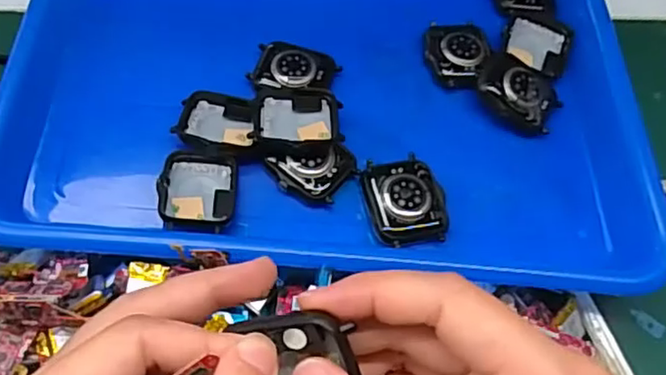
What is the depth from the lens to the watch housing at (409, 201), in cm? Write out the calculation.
Opposite edges: (411, 155), (427, 243)
True span across the view ~ 4.4 cm
Span in pixels = sqrt((427 - 411)**2 + (243 - 155)**2) = 89 px
Focal length ~ 630 px
Distance from the camera = focal length * true span / span in pixels = 630 * 4.4 / 89 = 31.1 cm
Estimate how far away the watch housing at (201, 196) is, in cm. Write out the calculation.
Opposite edges: (156, 190), (237, 190)
True span across the view ~ 4.0 cm
Span in pixels = 237 - 156 = 81 px
Distance from the camera = focal length * true span / span in pixels = 630 * 4.0 / 81 = 31.1 cm
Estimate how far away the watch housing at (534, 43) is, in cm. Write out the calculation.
Opposite edges: (506, 27), (569, 54)
True span across the view ~ 4.0 cm
Span in pixels = sqrt((569 - 506)**2 + (54 - 27)**2) = 69 px
Distance from the camera = focal length * true span / span in pixels = 630 * 4.0 / 69 = 36.5 cm
